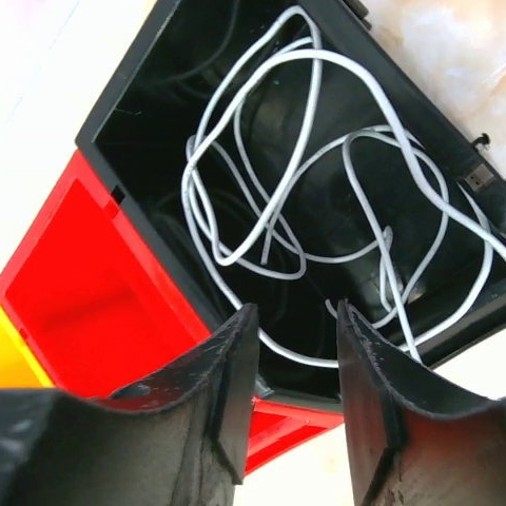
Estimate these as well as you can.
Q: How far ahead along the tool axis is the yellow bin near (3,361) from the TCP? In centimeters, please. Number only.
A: 5.3
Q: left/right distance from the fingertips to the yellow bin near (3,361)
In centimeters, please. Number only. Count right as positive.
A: -21.8
